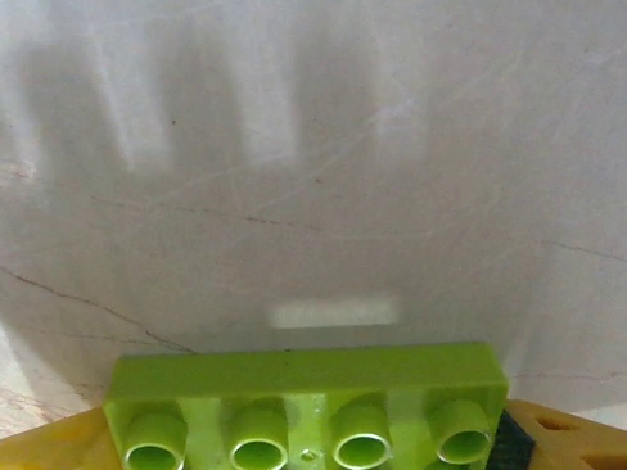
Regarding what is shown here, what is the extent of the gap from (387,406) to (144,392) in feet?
0.13

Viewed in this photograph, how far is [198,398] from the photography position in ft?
0.25

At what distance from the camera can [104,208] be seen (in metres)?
0.07

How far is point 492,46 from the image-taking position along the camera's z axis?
62 millimetres

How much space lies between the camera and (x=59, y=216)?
69 mm

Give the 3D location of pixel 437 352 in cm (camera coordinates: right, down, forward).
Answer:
(2.1, 2.0, 8.4)

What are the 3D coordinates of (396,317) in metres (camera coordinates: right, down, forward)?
(0.013, 0.014, 0.083)

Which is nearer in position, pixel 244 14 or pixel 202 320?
pixel 244 14

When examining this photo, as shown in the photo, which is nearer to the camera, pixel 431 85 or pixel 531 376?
pixel 431 85

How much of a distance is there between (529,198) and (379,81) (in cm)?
2.9

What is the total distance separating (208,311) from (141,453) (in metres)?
0.03

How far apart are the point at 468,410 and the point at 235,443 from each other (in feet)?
0.12

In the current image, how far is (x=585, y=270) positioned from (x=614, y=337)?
17 millimetres

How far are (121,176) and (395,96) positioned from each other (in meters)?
0.04

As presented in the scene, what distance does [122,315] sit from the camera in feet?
0.26

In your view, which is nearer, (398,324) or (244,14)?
(244,14)

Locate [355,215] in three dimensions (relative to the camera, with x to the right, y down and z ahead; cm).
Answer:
(0.6, -0.3, 7.2)

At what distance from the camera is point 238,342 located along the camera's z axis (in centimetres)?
8.3

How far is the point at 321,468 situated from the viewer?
8.9 centimetres

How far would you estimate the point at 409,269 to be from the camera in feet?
0.26

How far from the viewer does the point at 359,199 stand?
0.07 meters
